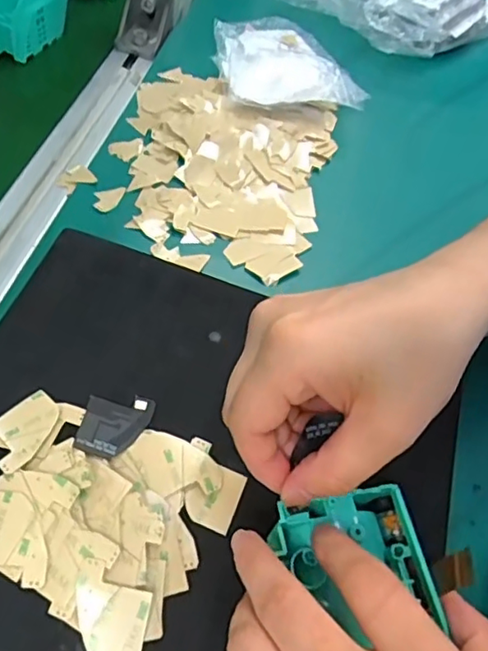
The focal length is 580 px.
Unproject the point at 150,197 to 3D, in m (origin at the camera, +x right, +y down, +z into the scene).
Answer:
(-0.063, -0.087, 0.385)

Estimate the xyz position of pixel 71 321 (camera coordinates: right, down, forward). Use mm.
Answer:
(-94, -2, 311)

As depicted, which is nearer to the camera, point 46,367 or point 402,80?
point 46,367

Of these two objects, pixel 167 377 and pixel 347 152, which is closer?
pixel 167 377

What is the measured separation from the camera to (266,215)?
0.391 m

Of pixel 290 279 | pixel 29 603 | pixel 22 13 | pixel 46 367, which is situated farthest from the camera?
pixel 22 13

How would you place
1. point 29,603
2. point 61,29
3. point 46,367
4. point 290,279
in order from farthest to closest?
point 61,29 > point 290,279 > point 46,367 > point 29,603

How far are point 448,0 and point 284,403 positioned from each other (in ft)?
1.596

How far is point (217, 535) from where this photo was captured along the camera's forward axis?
26.5 cm

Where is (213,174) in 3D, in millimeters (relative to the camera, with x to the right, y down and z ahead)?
(-22, -106, 402)

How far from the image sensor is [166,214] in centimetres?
37.7

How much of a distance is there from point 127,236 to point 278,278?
0.099 metres

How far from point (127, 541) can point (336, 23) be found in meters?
0.466

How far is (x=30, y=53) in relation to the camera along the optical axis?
44.8cm

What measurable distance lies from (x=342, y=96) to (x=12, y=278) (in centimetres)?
29.2

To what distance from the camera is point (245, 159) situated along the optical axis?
0.411m

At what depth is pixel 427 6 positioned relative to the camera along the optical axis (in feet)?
1.711

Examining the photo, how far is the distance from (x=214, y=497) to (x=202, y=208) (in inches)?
7.76

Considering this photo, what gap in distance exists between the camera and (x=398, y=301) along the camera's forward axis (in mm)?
217

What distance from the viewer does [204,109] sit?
43.3 centimetres

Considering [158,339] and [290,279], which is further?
[290,279]

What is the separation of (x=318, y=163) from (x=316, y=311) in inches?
9.85

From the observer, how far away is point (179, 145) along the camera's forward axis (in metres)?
0.411
